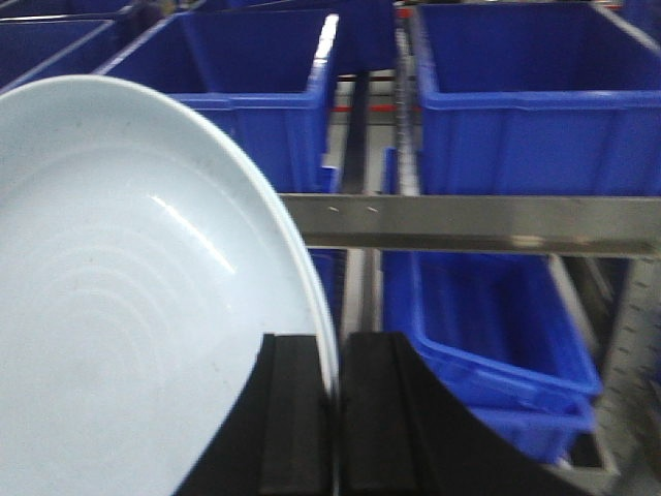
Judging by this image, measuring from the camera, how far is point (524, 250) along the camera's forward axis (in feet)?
2.531

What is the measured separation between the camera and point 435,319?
129.0 centimetres

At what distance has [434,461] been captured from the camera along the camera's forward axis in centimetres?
7.4

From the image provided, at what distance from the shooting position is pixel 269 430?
3.34 inches

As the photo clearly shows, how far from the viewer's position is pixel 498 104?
63.9 centimetres

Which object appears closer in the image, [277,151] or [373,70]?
[277,151]

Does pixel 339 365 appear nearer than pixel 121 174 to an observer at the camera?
Yes

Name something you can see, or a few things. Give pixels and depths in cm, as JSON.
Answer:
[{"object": "plates", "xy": [124, 311], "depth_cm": 16.2}]

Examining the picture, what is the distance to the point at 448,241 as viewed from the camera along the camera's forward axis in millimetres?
781

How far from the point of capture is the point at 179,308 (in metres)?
0.156

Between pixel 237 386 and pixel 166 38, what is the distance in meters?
1.000

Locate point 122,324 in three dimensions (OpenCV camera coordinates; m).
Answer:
(-0.065, 0.030, 0.162)

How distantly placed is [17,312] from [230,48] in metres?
0.964

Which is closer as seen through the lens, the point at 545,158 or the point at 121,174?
the point at 121,174

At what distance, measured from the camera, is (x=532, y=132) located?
688mm

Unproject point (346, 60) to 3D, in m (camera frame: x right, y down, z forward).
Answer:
(0.035, -0.336, 1.012)

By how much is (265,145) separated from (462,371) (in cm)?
53.2

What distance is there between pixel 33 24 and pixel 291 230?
137.1 centimetres
